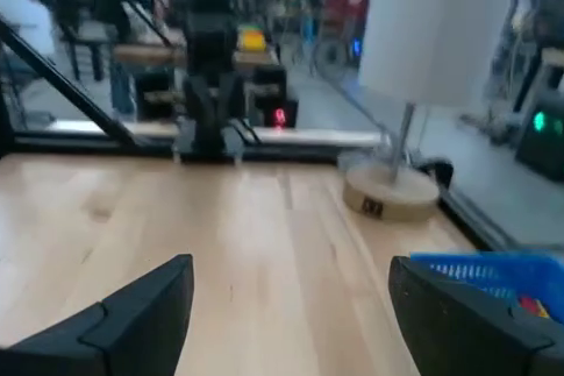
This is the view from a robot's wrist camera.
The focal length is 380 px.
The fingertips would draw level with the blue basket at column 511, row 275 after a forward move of 23.7 centimeters.
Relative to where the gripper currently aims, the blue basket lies 24.4 centimeters right and 14.0 centimeters down.
